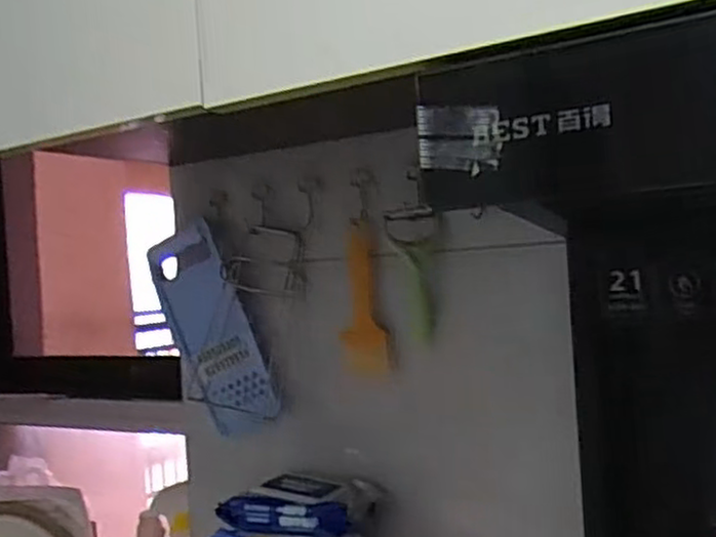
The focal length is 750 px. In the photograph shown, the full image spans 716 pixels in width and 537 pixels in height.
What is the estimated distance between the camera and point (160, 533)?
110.9 cm

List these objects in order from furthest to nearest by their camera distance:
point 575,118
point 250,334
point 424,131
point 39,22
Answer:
point 39,22 → point 250,334 → point 424,131 → point 575,118

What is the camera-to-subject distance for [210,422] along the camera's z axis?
0.924 metres

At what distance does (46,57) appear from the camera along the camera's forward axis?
5.144 ft

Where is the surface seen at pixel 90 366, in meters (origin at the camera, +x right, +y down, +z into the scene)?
(-0.624, 0.229, 1.762)

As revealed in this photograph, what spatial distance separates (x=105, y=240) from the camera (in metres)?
1.824

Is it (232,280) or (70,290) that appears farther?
(70,290)

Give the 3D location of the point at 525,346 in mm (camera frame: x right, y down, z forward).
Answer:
(187, 87, 841)

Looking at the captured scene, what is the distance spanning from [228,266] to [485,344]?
0.314 m

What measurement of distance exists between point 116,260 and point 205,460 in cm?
104.9

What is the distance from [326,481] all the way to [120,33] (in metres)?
1.249

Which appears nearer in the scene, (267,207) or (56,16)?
(267,207)

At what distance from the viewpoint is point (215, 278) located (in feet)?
2.928

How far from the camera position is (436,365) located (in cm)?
83.1

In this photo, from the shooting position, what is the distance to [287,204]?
89.5 cm

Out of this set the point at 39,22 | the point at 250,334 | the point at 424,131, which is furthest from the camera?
the point at 39,22

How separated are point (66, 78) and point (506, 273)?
3.936 feet

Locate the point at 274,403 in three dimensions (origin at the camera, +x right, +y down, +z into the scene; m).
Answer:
(-0.099, 0.160, 0.893)

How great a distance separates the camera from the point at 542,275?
81.8 centimetres

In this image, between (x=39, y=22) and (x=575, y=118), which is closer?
(x=575, y=118)

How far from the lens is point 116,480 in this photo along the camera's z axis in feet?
4.485

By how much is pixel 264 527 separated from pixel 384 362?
8.44 inches

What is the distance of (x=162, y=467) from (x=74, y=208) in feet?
2.147
